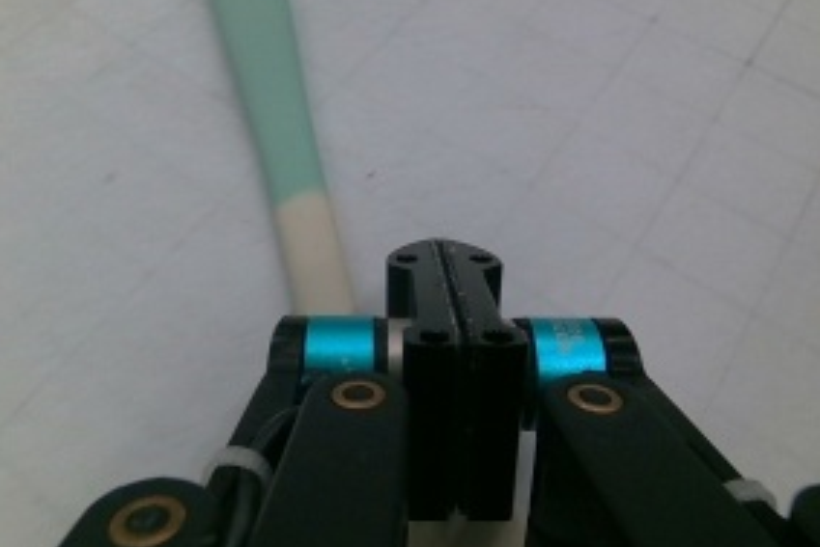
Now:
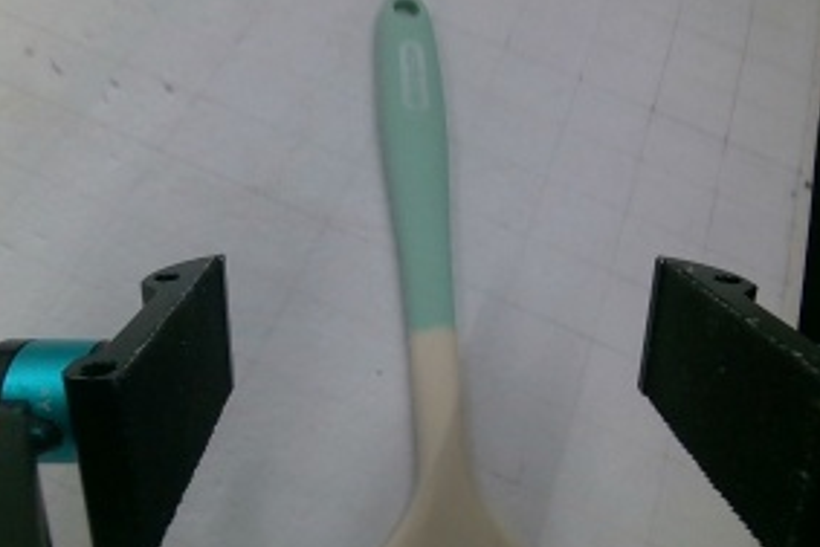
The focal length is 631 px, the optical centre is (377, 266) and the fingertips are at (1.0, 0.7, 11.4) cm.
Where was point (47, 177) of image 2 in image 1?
[13, 59]
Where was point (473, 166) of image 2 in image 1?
[483, 100]
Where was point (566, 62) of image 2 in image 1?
[639, 0]
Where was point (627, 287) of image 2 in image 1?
[655, 270]
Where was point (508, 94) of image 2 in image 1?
[551, 28]
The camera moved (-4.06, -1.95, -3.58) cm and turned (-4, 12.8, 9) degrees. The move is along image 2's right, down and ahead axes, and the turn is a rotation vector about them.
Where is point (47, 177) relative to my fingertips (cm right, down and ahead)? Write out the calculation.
Same point in image 1: (13, 59)
Lens distortion: small
With the camera's turn undone = (13, 59) rotated by (4, -12.8, -9) degrees = (-261, 50)
Shift in x = -261 - 47 = -308 px
Pixels from centre = -261 - 377 = -638 px
Depth = (focal length * move right - pixels from centre * move ahead) / shift = (631 * (-4.06) - (-638) * (-3.58)) / (-308) = (-2561.86 - 2284.04) / (-308) = -4845.9 / (-308) = 15.7 cm
Right of the camera = (x - centre x) * depth / focal length = (47 - 377) * 15.7 / 631 = -8.2 cm
Down from the camera = (y - centre y) * depth / focal length = (177 - 266) * 15.7 / 631 = -2.2 cm
Offset = (right, down, depth) - fingertips = (-8.2, -2.2, 15.7) - (1.0, 0.7, 11.4) = (-9.2, -2.9, 4.3) cm
Between the fingers? no
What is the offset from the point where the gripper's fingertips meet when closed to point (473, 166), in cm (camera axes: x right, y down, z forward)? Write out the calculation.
Same point in image 1: (483, 100)
Lens distortion: small
With the camera's turn undone = (483, 100) rotated by (4, -12.8, -9) degrees = (311, 50)
Shift in x = 311 - 473 = -162 px
Pixels from centre = 311 - 377 = -66 px
Depth = (focal length * move right - pixels from centre * move ahead) / shift = (631 * (-4.06) - (-66) * (-3.58)) / (-162) = (-2561.86 - 236.28) / (-162) = -2798.14 / (-162) = 17.3 cm
Right of the camera = (x - centre x) * depth / focal length = (473 - 377) * 17.3 / 631 = 2.6 cm
Down from the camera = (y - centre y) * depth / focal length = (166 - 266) * 17.3 / 631 = -2.7 cm
Offset = (right, down, depth) - fingertips = (2.6, -2.7, 17.3) - (1.0, 0.7, 11.4) = (1.6, -3.4, 5.9) cm
Between the fingers? no
